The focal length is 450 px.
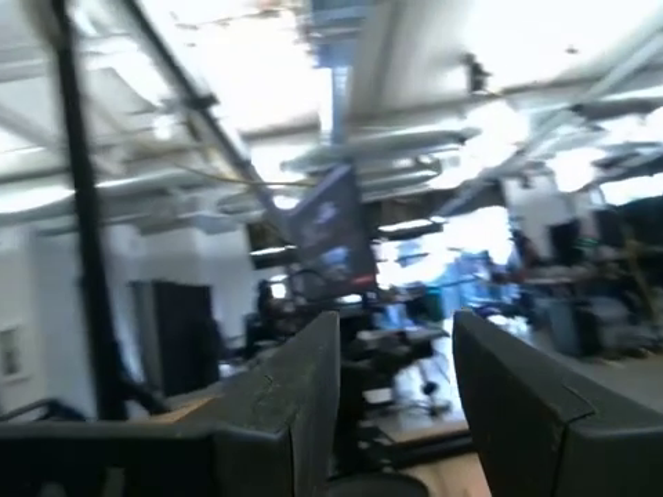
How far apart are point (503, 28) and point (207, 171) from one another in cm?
294.1

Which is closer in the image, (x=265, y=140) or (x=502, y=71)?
(x=502, y=71)

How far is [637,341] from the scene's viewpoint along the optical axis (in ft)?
13.536

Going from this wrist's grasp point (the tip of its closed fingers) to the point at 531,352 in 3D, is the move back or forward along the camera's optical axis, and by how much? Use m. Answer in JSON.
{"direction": "back", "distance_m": 0.029}

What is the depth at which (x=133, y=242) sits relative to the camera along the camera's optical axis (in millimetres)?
5035

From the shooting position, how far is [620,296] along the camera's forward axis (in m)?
4.371

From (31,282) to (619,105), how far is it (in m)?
6.105

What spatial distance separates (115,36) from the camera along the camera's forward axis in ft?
9.471

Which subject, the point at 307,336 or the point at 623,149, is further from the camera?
the point at 623,149

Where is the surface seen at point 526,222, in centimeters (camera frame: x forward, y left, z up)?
(501.0, -225.0, 29.3)

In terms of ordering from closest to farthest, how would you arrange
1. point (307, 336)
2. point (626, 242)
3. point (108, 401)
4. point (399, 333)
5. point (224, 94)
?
1. point (307, 336)
2. point (399, 333)
3. point (108, 401)
4. point (224, 94)
5. point (626, 242)

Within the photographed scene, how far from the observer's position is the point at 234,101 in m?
3.847

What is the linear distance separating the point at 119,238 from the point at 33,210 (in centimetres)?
90.1

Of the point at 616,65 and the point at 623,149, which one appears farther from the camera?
the point at 623,149

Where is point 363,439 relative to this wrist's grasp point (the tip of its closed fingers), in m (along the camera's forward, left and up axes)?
(0.662, -0.040, -0.313)

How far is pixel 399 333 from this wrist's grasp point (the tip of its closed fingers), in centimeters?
57.4

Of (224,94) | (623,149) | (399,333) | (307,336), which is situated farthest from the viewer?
(623,149)

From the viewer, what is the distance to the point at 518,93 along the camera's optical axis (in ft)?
13.888

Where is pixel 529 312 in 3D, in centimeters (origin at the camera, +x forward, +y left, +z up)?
(481.9, -220.0, -71.3)

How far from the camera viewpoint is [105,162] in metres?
4.203

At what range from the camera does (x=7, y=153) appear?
3.866 meters

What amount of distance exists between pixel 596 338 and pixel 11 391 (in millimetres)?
5551

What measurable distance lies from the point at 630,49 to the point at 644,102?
867mm

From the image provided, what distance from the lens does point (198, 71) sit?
330.0 cm

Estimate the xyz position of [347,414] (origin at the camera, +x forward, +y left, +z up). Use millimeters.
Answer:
(744, -27, -278)

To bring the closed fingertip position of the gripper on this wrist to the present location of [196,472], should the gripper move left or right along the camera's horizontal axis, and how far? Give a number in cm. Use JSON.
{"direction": "left", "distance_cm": 2.8}

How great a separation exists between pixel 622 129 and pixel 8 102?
581.1 cm
